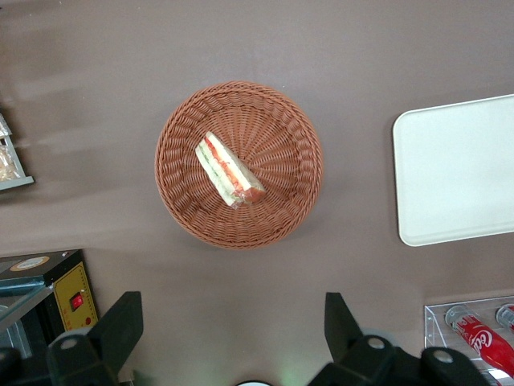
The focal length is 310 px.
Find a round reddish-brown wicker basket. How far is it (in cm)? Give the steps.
Position in the image: (173, 185)
Opposite edges: (179, 106), (298, 225)
Span in pixels = √((298 − 179)² + (225 − 106)²) = 168 px
True span ≈ 28.9 cm
Depth = focal length × true span ÷ span in pixels = 310 × 28.9 ÷ 168 = 53.3 cm
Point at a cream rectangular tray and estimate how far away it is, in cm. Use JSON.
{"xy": [458, 169], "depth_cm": 59.3}
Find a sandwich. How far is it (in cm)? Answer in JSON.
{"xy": [229, 170], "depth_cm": 49.6}
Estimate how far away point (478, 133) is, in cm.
57.9
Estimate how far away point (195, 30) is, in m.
0.543
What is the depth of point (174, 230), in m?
0.624
